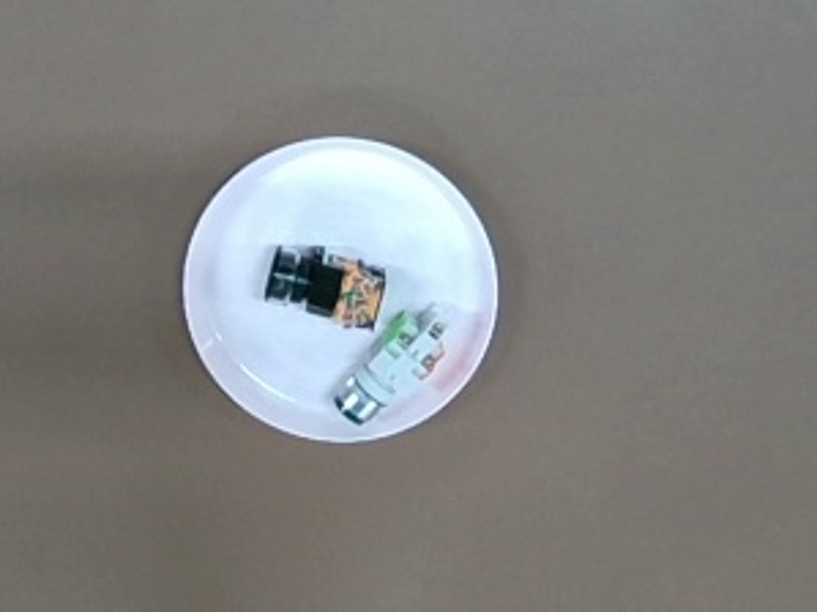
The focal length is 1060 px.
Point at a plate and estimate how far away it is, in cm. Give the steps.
Pixel: (345, 195)
Endpoints: (184, 289), (495, 289)
Apparent size = 495 − 184 = 311 px
Actual size ≈ 18.3 cm
Depth = focal length × actual size ÷ apparent size = 1060 × 18.3 ÷ 311 = 62.4 cm
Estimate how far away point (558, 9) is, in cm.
59.4
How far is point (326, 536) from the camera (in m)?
0.68
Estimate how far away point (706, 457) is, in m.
0.65
